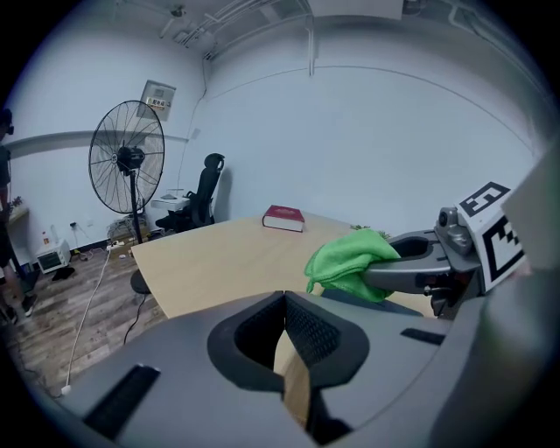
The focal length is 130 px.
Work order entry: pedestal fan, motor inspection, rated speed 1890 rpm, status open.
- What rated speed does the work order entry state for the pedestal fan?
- 1890 rpm
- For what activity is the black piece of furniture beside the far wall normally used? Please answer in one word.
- Sitting
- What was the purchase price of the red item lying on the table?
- The photo cannot show that.
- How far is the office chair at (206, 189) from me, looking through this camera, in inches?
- 48.0 inches
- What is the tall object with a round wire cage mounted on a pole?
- It is a standing fan.
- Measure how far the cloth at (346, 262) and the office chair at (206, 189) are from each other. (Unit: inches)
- 56.6 inches
